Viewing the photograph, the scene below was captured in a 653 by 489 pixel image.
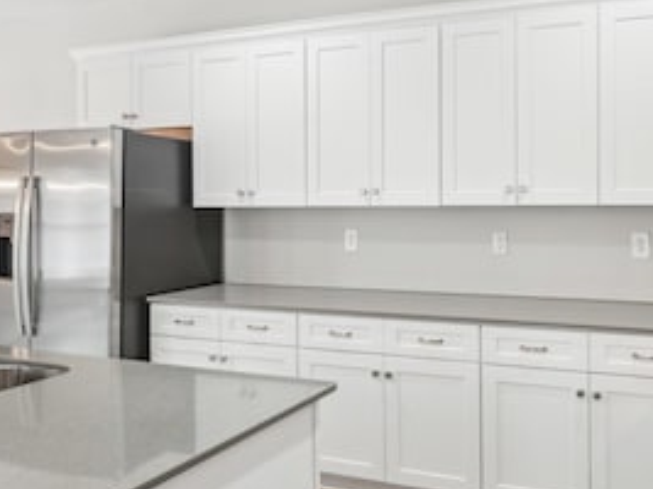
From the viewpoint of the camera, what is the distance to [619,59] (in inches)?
96.4

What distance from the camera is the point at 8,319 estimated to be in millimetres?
3891

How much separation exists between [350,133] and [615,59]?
53.0 inches

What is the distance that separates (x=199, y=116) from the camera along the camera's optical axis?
147 inches

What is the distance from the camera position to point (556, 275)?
9.65ft

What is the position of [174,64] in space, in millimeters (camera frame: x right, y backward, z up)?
(-800, -3809, 1032)

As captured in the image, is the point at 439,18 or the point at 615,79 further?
the point at 439,18

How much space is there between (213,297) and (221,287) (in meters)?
0.38

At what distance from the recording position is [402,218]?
133 inches

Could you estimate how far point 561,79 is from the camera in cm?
260

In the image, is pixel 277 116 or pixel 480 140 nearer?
pixel 480 140

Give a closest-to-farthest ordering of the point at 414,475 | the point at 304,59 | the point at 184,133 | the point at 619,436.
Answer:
the point at 619,436 < the point at 414,475 < the point at 304,59 < the point at 184,133

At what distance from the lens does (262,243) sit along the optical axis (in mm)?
3919

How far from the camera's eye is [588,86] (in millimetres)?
2534

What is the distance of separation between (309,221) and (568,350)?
1763 mm

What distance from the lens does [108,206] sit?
343 centimetres

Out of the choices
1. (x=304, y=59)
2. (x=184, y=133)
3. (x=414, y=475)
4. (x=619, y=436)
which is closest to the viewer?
(x=619, y=436)

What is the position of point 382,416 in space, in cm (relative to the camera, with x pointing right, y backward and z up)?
(28, -290, -77)

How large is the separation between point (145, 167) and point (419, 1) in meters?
1.67

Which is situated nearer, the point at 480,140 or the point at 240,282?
the point at 480,140

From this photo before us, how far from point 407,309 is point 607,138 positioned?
3.89 ft

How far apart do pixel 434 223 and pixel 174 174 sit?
145 cm

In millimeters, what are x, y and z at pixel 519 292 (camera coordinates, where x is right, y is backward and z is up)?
(980, -3044, -238)
